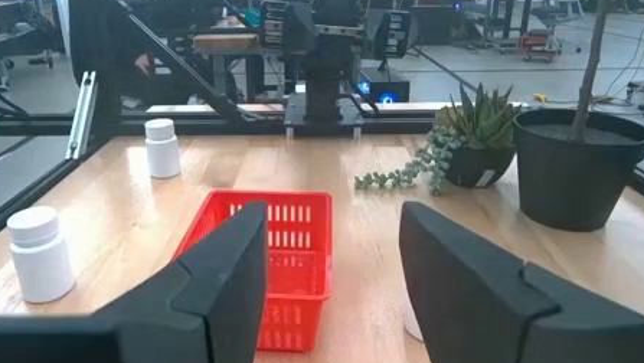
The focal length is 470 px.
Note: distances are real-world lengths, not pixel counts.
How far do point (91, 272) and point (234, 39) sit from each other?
1488 mm

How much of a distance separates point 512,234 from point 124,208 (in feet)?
1.361

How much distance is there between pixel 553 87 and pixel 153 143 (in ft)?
11.192

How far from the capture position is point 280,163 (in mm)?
638

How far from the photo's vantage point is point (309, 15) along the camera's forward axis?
58.0 cm

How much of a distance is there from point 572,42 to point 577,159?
4.657 meters

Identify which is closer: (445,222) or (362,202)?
(445,222)

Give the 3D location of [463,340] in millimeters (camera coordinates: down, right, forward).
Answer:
(26, 23, 78)

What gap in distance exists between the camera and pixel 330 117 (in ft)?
2.404

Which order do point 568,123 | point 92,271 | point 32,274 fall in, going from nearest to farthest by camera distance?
point 32,274 → point 92,271 → point 568,123

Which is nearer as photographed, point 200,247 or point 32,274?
point 200,247

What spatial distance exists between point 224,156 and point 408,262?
1.905 ft

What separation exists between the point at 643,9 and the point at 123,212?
4.895 m

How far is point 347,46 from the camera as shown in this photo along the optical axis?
23.47 inches

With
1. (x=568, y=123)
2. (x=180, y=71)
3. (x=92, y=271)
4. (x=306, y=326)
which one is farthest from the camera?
(x=180, y=71)

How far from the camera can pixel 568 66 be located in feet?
13.050

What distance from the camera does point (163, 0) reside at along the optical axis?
1846mm

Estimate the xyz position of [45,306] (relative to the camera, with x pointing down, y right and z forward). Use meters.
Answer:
(0.102, -0.225, 0.367)

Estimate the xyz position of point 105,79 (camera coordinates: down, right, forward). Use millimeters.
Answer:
(-160, -341, 703)

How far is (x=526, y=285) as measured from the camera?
6.7 cm

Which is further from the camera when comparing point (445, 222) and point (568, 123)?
point (568, 123)

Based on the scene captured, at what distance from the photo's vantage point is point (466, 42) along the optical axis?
4.406 m

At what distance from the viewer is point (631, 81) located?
11.883ft
